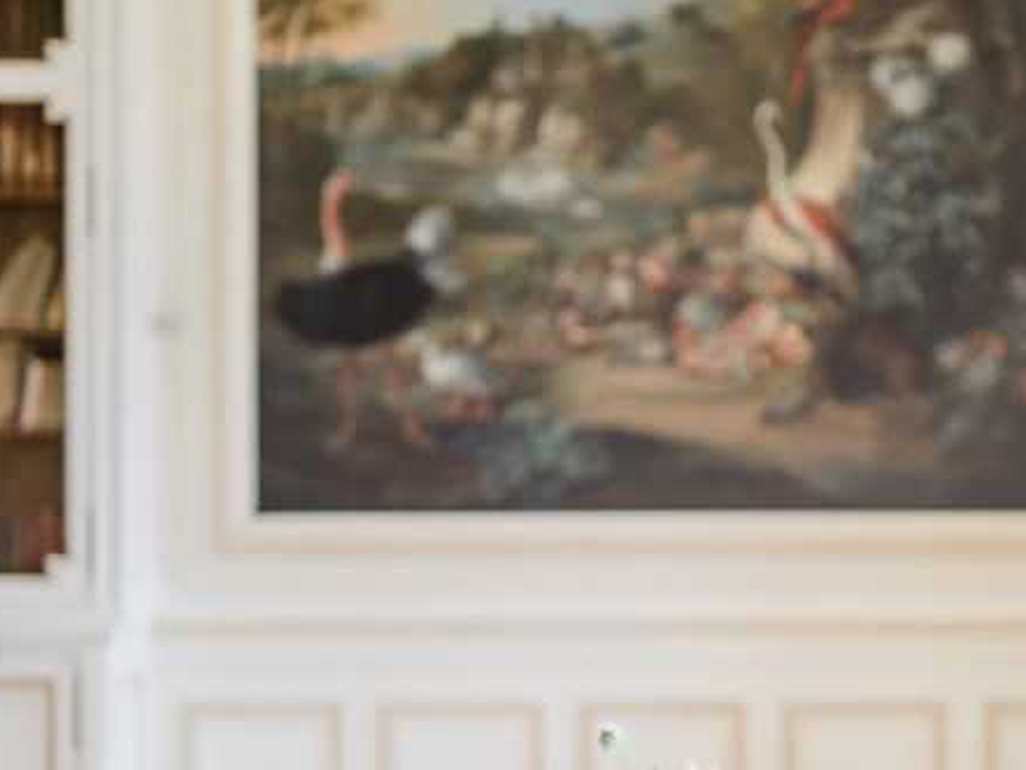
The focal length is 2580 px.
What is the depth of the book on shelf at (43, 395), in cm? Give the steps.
Edge pixels: (48, 357), (39, 435)
Real size ≈ 20.4 cm
Apparent size = √((48 - 39)² + (435 - 357)²) = 79 px
Distance = focal length × real size / apparent size = 2580 × 20.4 / 79 = 666.2 cm
